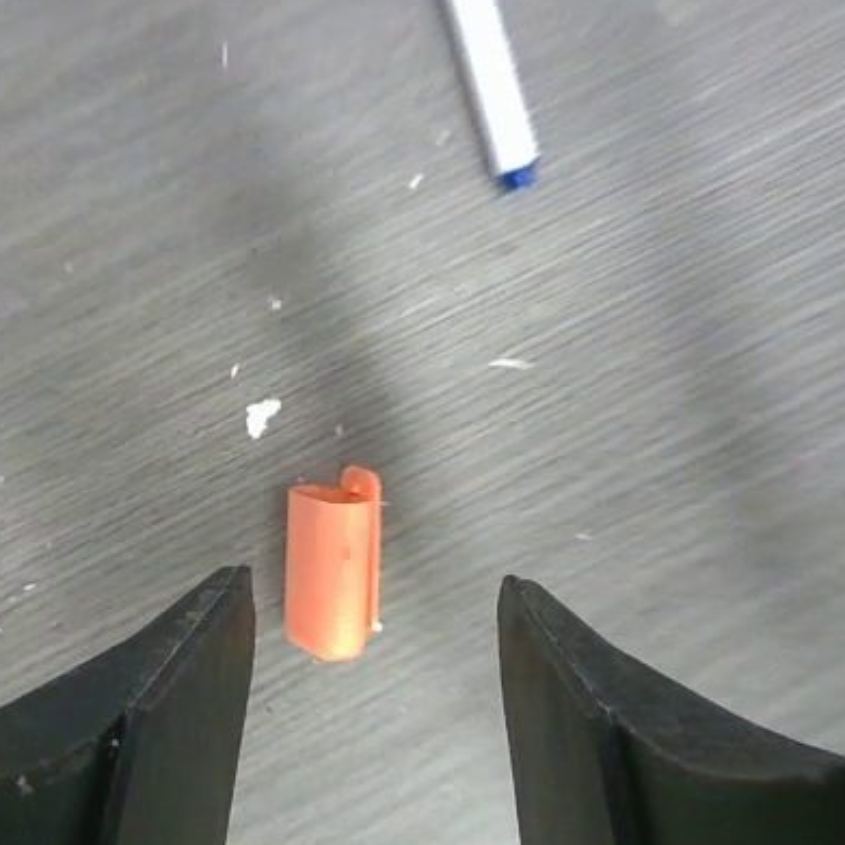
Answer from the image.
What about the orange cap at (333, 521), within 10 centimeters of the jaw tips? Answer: yes
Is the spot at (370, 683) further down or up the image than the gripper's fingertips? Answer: down
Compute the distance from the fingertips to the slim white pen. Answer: 13.0 centimeters
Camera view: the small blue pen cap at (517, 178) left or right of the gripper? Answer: right
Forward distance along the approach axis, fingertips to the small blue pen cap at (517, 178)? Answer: 10.5 centimeters
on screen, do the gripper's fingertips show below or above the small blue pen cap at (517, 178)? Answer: below
